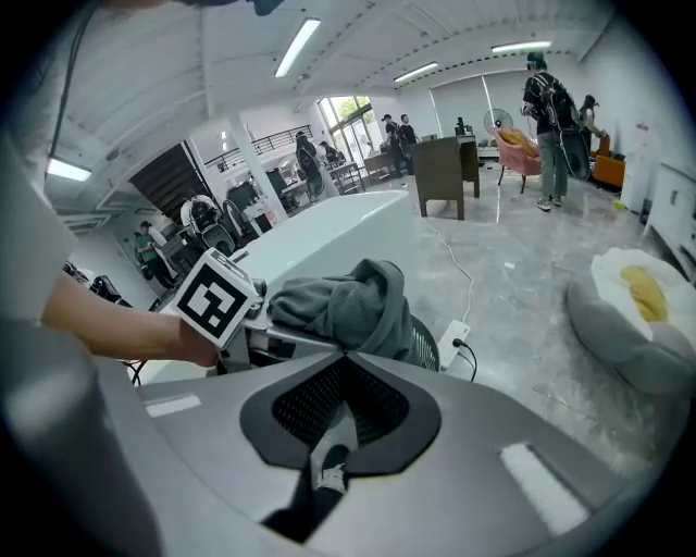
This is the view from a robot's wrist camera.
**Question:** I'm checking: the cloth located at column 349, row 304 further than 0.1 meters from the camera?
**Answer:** yep

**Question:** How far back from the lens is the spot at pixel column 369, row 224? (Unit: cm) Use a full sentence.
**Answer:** The spot at pixel column 369, row 224 is at a depth of 51 centimeters.

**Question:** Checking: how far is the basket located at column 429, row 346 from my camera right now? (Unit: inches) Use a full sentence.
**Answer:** The depth of the basket located at column 429, row 346 is 17 inches.

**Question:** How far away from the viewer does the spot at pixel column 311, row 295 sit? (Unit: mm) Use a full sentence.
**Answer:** The camera sees the spot at pixel column 311, row 295 at a depth of 196 millimeters.

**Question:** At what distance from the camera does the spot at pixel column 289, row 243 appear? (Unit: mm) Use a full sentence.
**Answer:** The depth of the spot at pixel column 289, row 243 is 984 millimeters.

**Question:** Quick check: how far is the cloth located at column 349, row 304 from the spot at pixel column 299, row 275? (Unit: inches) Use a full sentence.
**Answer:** The actual distance between the cloth located at column 349, row 304 and the spot at pixel column 299, row 275 is close to 11 inches.

